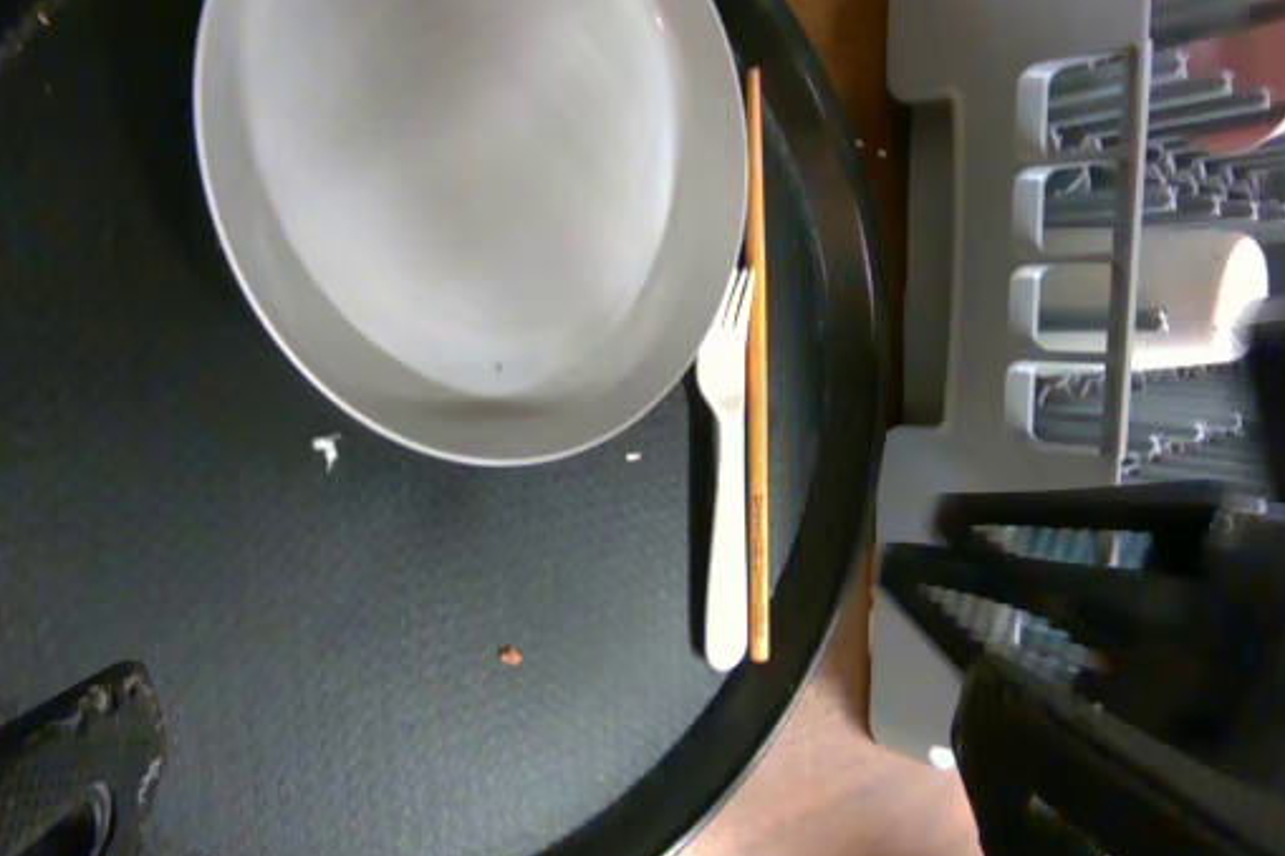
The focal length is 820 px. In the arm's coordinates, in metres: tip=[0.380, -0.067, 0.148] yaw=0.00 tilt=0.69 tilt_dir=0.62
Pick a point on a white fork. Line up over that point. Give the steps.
White fork: at (723, 352)
Going straight down, the gripper lands at: (242, 495)
Offset right in the picture: about 0.178 m
Offset up in the picture: about 0.041 m
Picture right, in the arm's axes = (cos(yaw), sin(yaw)) = (cos(0.00), sin(0.00)) = (1.000, 0.000)
Picture up, in the arm's axes = (-sin(yaw), cos(yaw)) = (0.000, 1.000)
Move = offset right * picture right + offset up * picture up = 0.178 * (1.000, 0.000) + 0.041 * (0.000, 1.000) = (0.178, 0.041) m
New position = tip + move = (0.380, -0.067) + (0.178, 0.041) = (0.558, -0.026) m
Distance to move = sqrt(0.178^2 + 0.041^2) = 0.183 m
Lined up before moving (within 0.02 m)? 0.183 >= 0.02, so no
